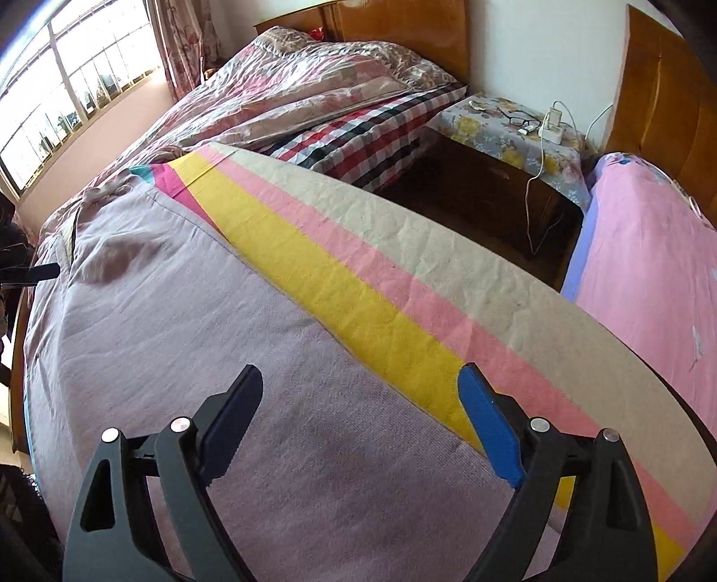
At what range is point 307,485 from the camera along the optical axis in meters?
0.10

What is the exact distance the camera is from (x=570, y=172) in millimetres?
572

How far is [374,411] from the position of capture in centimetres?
12.1

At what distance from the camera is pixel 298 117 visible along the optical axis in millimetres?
716

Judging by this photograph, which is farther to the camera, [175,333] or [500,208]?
[500,208]

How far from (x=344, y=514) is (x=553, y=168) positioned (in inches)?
35.16

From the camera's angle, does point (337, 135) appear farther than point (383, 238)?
Yes

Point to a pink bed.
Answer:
[650, 251]

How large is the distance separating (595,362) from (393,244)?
0.14 m

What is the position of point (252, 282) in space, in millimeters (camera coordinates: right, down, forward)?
(-73, -10, 173)

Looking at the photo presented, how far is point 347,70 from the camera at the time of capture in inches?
30.56

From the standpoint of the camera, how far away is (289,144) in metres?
0.68

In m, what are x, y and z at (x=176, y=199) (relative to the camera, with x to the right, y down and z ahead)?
(-0.221, -0.116, 0.262)

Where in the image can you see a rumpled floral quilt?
(291, 85)

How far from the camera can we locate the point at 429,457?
106 mm

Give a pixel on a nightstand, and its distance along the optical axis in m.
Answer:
[507,134], 0.658 m

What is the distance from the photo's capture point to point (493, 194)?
81.4 cm

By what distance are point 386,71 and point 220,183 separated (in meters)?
0.98

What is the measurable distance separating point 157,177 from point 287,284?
378 millimetres

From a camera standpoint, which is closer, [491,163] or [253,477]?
[253,477]
